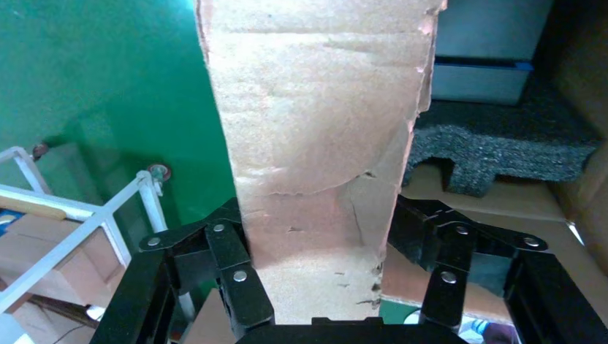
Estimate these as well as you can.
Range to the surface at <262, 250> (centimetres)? approx. 12.5cm
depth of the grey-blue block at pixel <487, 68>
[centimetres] approx. 32.6cm
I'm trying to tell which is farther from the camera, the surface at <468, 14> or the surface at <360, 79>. the surface at <468, 14>
